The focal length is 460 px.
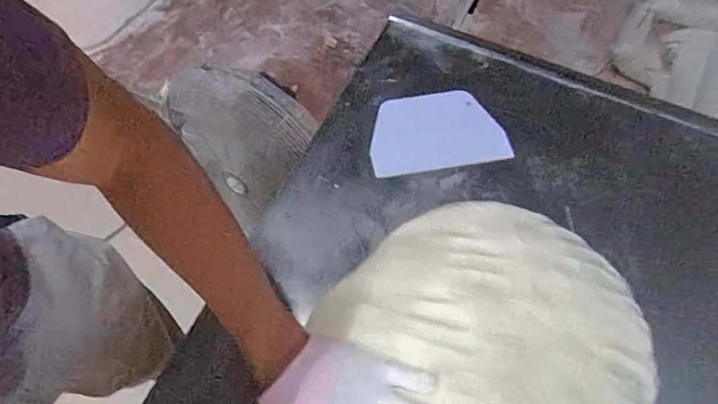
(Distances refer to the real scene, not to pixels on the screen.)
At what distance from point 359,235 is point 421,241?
7.8 cm

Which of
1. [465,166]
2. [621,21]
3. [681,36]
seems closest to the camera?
[465,166]

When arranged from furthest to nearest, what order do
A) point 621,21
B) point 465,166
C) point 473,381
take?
1. point 621,21
2. point 465,166
3. point 473,381

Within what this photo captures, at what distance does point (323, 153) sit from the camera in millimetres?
658

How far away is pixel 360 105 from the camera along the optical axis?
68.6cm

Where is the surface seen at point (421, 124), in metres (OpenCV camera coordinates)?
(0.090, -0.111, 0.666)

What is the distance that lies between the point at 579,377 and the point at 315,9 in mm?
1571

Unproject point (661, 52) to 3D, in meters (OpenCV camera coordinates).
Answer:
(0.951, -0.469, 1.460)

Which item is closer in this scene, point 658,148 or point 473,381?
point 473,381

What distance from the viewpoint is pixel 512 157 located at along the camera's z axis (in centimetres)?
64.5

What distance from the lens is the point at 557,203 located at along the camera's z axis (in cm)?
61.6

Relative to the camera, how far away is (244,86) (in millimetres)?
1026

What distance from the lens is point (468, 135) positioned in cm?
65.7

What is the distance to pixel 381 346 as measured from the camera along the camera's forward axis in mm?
485

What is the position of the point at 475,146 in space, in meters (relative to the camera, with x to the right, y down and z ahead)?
(0.163, -0.078, 0.651)

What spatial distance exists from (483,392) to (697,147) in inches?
18.92

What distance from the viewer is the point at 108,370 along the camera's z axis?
2.046ft

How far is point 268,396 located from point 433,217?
0.279 meters

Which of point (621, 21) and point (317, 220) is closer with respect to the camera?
point (317, 220)

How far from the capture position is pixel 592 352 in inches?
19.32

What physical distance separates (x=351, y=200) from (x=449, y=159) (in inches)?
5.90

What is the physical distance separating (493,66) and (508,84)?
0.041 metres

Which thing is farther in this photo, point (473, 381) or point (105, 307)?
point (105, 307)
